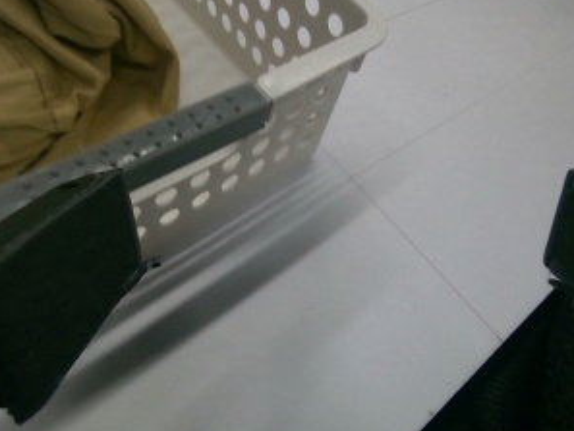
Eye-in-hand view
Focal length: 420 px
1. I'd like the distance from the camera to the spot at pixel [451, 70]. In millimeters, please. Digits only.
280
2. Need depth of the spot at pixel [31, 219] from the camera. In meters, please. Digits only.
0.067
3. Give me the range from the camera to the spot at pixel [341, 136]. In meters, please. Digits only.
0.237
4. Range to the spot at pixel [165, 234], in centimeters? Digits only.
18.1
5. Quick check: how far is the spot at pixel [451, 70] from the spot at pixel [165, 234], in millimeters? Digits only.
219
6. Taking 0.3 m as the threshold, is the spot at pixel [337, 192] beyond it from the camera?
no
